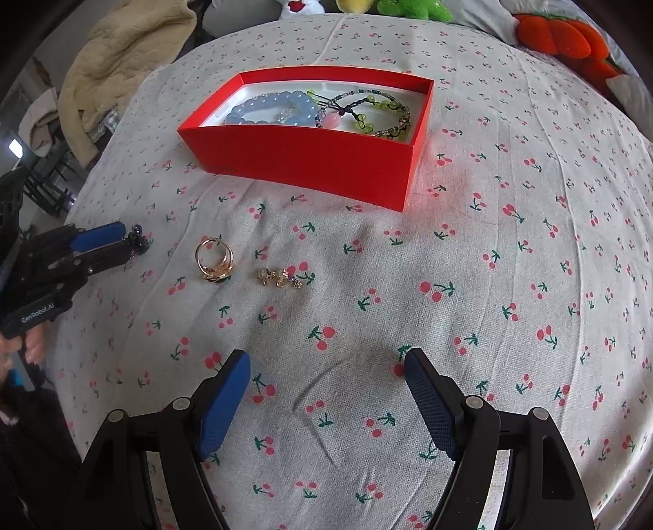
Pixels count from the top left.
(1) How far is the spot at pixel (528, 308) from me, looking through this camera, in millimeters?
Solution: 112
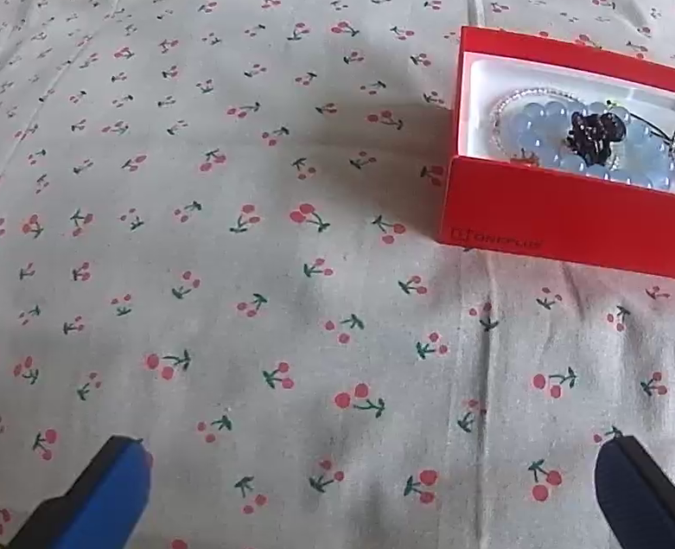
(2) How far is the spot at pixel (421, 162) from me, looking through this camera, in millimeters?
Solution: 259
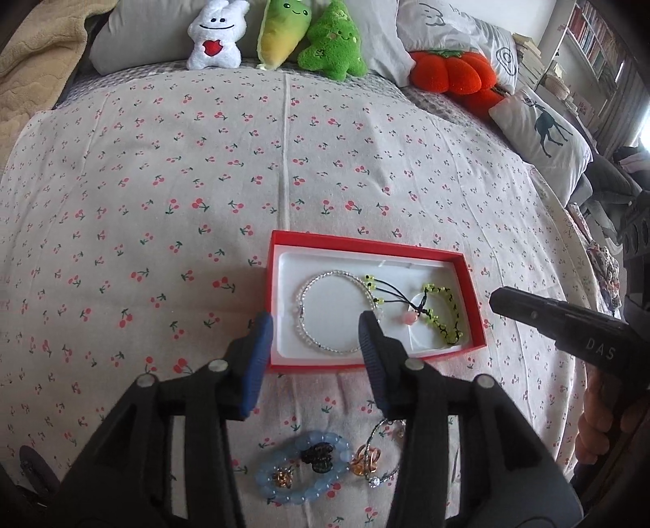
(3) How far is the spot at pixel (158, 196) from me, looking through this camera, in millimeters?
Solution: 215
